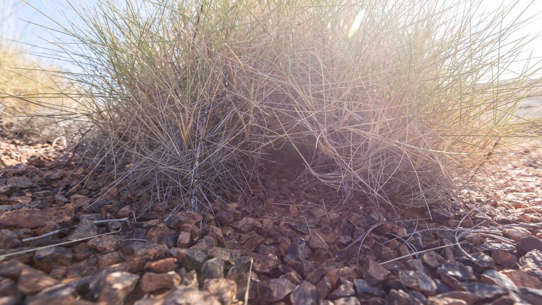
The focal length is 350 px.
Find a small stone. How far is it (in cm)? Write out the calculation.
Pixel: (483, 290)
Edges: (461, 285), (505, 293)
Apparent size = sqrt((505 - 461)**2 + (293 - 285)**2) = 45 px
Physical size ~ 4.4 cm
Distance from the camera = focal length * physical size / apparent size = 350 * 4.4 / 45 = 34.2 cm
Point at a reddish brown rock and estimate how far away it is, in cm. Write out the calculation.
Pixel: (34, 281)
Edges: (17, 282), (58, 281)
Apparent size = sqrt((58 - 17)**2 + (282 - 281)**2) = 41 px
Physical size ~ 3.4 cm
Distance from the camera = focal length * physical size / apparent size = 350 * 3.4 / 41 = 29.0 cm
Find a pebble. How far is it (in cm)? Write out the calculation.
Pixel: (158, 281)
Edges: (139, 284), (180, 277)
Apparent size = sqrt((180 - 139)**2 + (284 - 277)**2) = 42 px
Physical size ~ 3.8 cm
Distance from the camera = focal length * physical size / apparent size = 350 * 3.8 / 42 = 31.7 cm
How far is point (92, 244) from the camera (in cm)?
38.4
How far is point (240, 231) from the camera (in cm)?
46.0
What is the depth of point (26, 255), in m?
0.348
